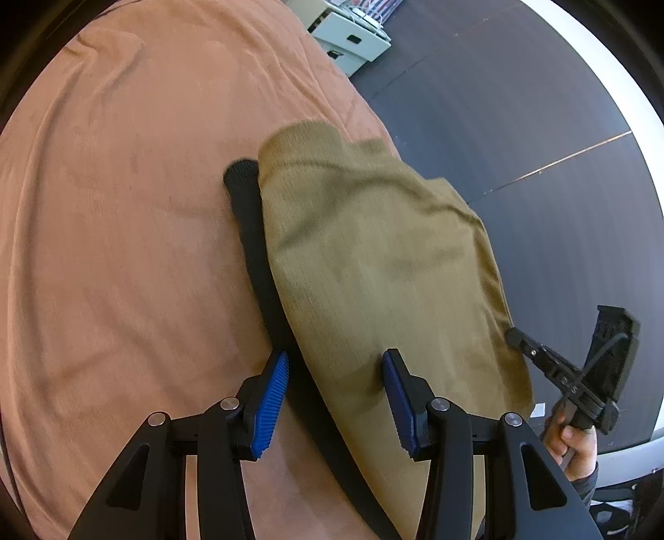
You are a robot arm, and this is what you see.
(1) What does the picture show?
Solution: A wide-angle view shows black gripper jaws over a tan cloth item on a peach-coloured sheet, with a hand holding another black device at the right.
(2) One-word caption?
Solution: Folding
(3) Check: point (173, 252) nearer than 22 cm to camera?
Solution: Yep
(4) The orange bedspread near (125, 208) or point (345, 108): which one is farther away from the camera?
Solution: Point (345, 108)
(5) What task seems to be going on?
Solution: Someone seems to be handling or folding cloth items with grippers.
(6) From the viewpoint of this shot, is the point near (253, 233) under 20 cm away?
Solution: Yep
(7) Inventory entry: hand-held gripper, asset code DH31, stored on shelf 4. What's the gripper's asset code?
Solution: The gripper's asset code is DH31.
